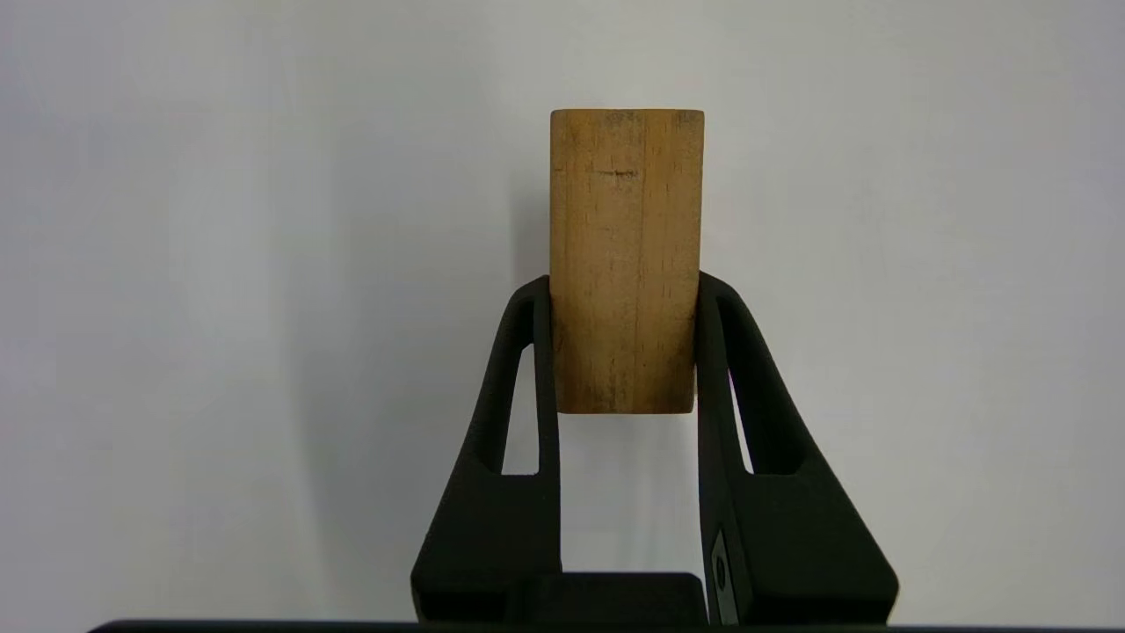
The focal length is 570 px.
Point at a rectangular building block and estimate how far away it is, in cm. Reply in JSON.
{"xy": [627, 256], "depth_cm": 12.2}
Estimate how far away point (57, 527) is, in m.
0.168
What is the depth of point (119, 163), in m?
0.169
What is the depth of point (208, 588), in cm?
17.2
